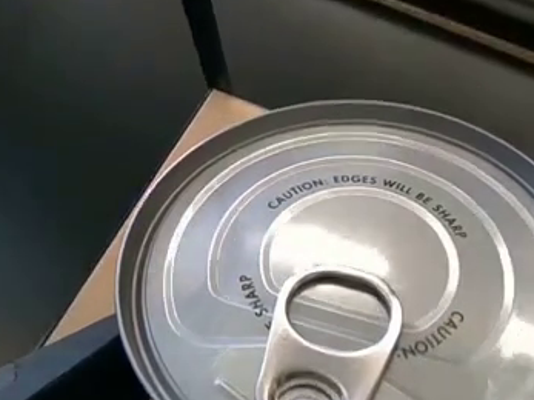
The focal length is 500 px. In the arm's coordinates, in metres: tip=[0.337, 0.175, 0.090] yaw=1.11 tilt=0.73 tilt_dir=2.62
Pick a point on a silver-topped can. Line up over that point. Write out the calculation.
Silver-topped can: pixel (359, 291)
Where the gripper would land: (353, 320)
Error right in the image ≈ -0.002 m
Error up in the image ≈ 0.000 m
Image right, in the arm's axes = (cos(yaw), sin(yaw)) = (cos(1.11), sin(1.11)) = (0.445, 0.896)
Image up, in the arm's axes = (-sin(yaw), cos(yaw)) = (-0.896, 0.445)
Move = error right · image right + error up · image up = -0.002 · (0.445, 0.896) + 0.000 · (-0.896, 0.445) = (-0.001, -0.002) m
New position = tip + move = (0.337, 0.175) + (-0.001, -0.002) = (0.336, 0.173) m
Distance to move = √((-0.001)² + (-0.002)²) = 0.002 m
Lined up already (within 0.02 m)? 0.002 < 0.02, so yes
